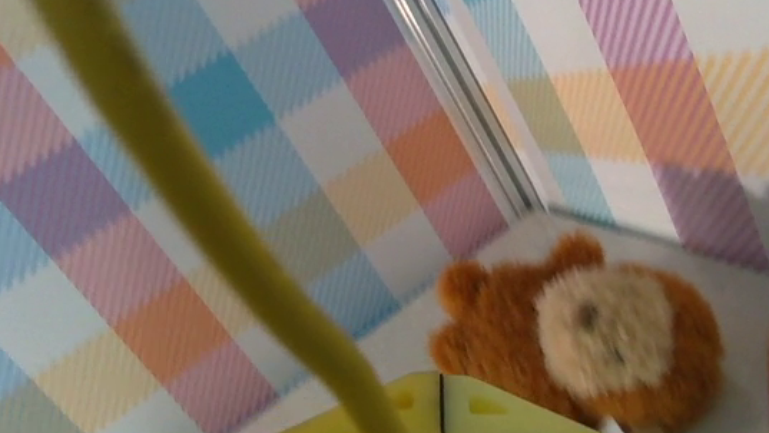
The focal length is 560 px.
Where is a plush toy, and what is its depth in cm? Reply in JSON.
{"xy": [589, 340], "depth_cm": 30.9}
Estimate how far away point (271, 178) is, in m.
0.622
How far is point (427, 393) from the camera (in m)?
0.082
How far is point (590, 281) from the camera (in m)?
0.326
